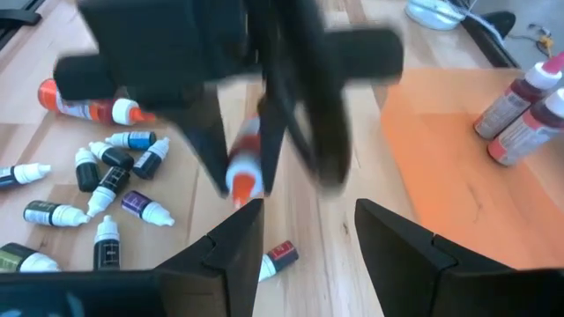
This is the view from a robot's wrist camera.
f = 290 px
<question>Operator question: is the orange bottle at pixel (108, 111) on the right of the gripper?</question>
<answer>No</answer>
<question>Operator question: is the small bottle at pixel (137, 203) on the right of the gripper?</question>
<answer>No</answer>
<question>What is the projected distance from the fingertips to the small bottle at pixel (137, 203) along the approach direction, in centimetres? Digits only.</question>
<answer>12.6</answer>
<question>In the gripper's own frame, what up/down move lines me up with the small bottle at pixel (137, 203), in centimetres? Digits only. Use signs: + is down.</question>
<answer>6.8</answer>
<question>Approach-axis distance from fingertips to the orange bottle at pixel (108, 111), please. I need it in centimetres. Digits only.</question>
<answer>19.9</answer>
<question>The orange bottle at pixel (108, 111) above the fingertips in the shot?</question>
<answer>Yes</answer>
